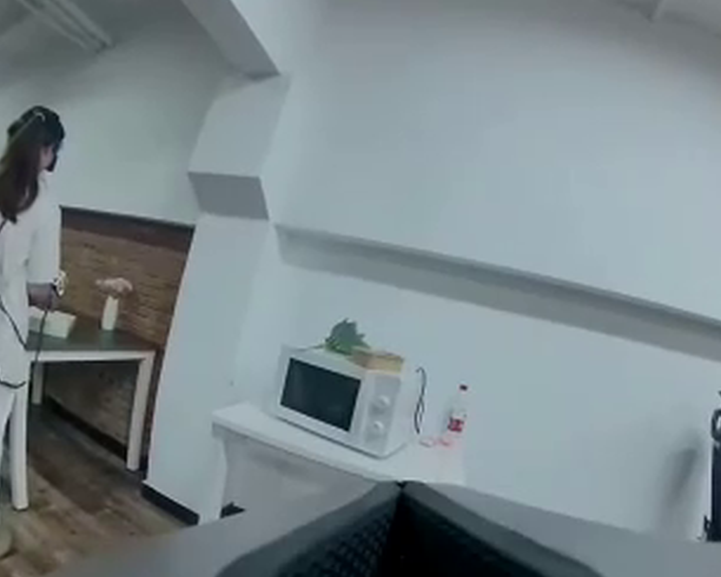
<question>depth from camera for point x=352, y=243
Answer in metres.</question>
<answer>1.61 m.</answer>
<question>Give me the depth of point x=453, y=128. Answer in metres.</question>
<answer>1.42 m.</answer>
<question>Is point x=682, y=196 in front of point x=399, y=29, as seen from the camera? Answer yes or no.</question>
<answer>Yes.</answer>
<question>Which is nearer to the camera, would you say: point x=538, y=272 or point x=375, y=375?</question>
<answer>Point x=375, y=375.</answer>
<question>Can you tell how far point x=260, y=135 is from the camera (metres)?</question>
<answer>1.45 m.</answer>
